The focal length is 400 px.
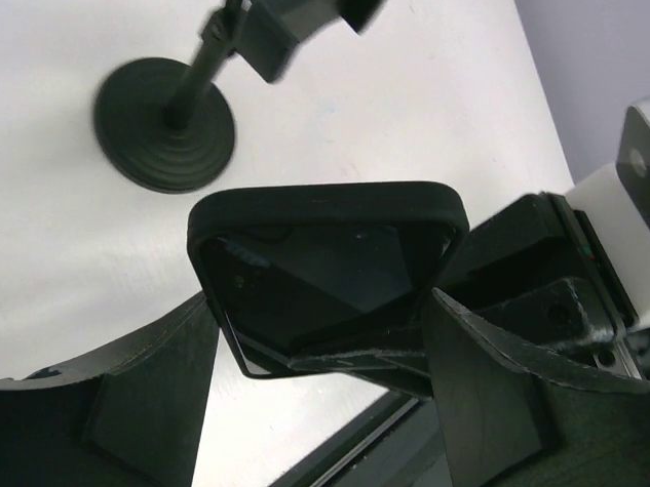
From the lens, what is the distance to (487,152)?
592 millimetres

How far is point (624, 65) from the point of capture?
65.8 centimetres

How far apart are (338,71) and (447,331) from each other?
0.402 metres

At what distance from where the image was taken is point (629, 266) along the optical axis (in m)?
0.141

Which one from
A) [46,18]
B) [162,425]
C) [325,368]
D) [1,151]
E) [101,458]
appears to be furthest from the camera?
[46,18]

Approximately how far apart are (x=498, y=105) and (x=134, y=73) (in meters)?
0.530

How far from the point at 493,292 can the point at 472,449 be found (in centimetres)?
8.6

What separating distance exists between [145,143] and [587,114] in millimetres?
749

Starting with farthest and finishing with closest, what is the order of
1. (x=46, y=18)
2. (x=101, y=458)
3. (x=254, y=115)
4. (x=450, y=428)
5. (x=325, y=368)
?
(x=254, y=115)
(x=46, y=18)
(x=325, y=368)
(x=450, y=428)
(x=101, y=458)

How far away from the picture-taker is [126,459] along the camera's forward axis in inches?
3.09

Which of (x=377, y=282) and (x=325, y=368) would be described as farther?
(x=325, y=368)

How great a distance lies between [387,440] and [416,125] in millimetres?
373

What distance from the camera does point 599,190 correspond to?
153mm

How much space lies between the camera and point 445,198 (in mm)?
102

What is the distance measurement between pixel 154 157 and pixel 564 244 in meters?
0.288

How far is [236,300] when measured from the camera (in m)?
0.128

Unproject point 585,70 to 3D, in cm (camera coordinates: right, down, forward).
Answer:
(45.6, -30.3, 69.9)

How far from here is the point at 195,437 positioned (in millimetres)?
118

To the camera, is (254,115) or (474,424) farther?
(254,115)

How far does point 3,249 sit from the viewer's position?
26.7cm

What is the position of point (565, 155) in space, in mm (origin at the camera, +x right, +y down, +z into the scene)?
(460, -169, 765)

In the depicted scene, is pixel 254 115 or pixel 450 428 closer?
pixel 450 428

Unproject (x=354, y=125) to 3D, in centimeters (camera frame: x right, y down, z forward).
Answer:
(3.4, -13.3, 45.6)
